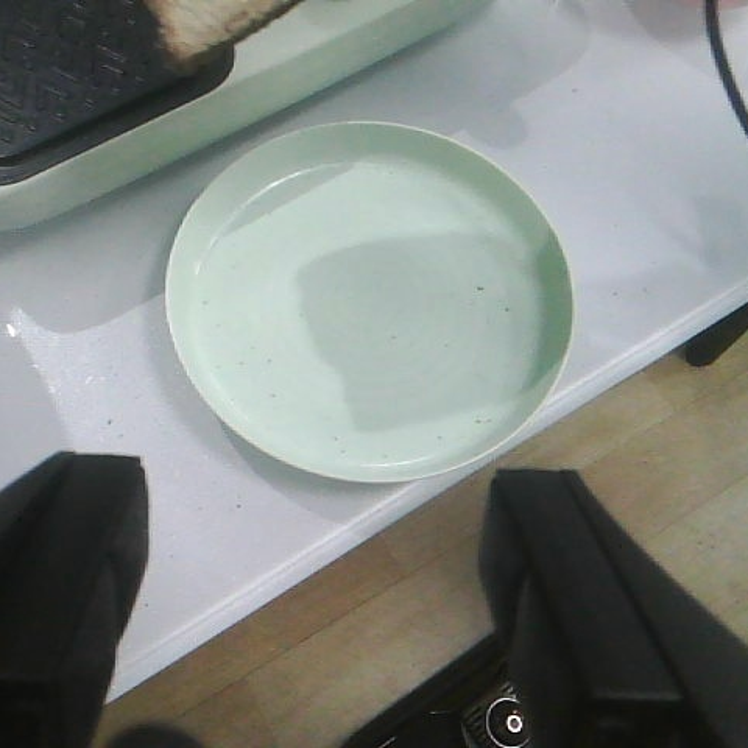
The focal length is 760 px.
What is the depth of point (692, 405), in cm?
122.7
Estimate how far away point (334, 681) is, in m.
1.011
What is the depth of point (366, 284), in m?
0.364
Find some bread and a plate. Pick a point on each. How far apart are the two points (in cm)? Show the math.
Bread: pixel (195, 27), depth ≈ 22.6 cm
Plate: pixel (370, 287), depth ≈ 36.4 cm
Offset in the image plane ≈ 9.0 cm
Depth offset = 36.4 - 22.6 = 13.8 cm
Distance = sqrt(offset in the image plane^2 + depth offset^2) = sqrt(9.0^2 + 13.8^2) = 16.5 cm
